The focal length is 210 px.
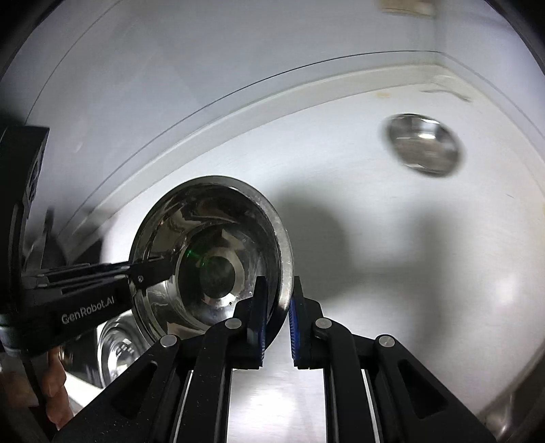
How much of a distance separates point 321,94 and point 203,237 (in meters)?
0.374

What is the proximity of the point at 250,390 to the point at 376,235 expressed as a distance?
0.867ft

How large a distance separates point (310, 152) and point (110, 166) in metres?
0.429

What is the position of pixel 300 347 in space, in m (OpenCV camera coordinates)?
(0.010, 0.045, 0.073)

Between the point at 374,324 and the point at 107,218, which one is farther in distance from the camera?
the point at 107,218

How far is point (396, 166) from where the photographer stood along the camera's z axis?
276 mm

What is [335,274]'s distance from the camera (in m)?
0.250

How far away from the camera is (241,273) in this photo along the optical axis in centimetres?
16.5

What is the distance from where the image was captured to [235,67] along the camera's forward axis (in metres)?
0.285

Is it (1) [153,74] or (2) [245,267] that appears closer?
(2) [245,267]

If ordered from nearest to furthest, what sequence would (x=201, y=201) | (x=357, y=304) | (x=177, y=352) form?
(x=177, y=352), (x=201, y=201), (x=357, y=304)

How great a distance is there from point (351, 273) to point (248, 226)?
0.151 meters

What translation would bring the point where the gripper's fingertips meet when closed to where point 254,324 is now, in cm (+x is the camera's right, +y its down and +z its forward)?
(-0.9, 0.3, -4.7)

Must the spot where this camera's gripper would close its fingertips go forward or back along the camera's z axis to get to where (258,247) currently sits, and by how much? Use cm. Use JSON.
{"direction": "forward", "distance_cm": 3.5}

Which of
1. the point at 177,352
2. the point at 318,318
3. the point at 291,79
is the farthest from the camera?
the point at 291,79

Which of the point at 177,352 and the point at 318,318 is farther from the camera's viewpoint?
the point at 318,318

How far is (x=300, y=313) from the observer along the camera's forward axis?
9.3 cm

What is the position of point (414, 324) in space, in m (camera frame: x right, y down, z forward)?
(0.167, 0.111, 0.190)

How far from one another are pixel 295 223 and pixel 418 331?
0.732ft

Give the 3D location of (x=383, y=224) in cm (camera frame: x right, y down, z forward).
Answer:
(14.4, -0.9, 25.1)

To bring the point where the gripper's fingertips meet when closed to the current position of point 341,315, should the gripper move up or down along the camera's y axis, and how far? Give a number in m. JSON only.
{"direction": "down", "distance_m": 0.064}

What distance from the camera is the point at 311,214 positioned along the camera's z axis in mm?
293

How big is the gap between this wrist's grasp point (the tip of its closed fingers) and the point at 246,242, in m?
0.055

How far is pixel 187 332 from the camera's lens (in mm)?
146

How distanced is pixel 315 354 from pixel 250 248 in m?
0.110

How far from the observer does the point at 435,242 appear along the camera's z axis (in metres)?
0.218

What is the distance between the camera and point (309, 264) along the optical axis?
0.868 feet
